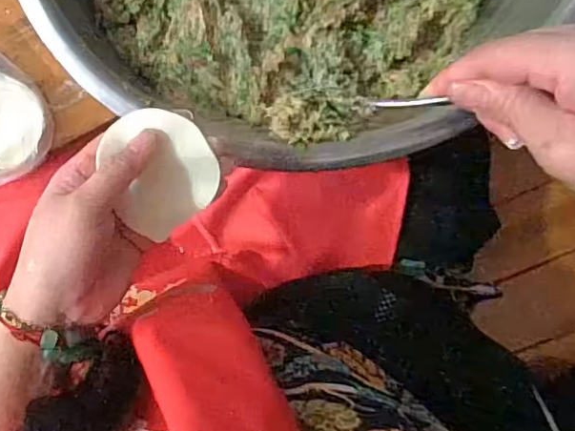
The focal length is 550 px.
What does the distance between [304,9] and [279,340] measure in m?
0.226

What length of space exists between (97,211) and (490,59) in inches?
8.13

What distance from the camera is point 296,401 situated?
0.966 ft

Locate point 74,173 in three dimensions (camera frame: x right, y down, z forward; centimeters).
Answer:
(-12.5, -2.4, 30.1)

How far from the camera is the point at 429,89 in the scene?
303mm

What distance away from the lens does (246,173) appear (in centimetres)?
49.9

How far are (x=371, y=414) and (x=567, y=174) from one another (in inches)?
5.40

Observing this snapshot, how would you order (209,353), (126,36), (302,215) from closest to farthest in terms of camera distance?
(209,353)
(126,36)
(302,215)

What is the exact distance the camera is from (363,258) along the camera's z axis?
473 millimetres

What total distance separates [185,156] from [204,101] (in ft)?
0.239

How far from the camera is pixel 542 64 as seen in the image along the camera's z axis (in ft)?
0.839

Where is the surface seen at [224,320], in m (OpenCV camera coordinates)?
(-0.039, 0.061, 0.327)

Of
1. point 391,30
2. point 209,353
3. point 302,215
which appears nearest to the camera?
point 209,353

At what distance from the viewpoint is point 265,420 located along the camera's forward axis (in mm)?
241

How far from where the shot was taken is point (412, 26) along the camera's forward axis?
40.1 centimetres

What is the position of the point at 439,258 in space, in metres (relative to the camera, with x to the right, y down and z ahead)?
(0.119, 0.034, 0.508)

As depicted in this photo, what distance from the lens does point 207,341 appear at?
0.290 m

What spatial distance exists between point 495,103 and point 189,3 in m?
0.205

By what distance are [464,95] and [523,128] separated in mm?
30

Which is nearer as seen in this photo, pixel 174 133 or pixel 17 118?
pixel 174 133

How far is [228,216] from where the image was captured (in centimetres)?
52.2

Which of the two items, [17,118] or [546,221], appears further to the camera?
[546,221]

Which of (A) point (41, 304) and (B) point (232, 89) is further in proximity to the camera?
(B) point (232, 89)
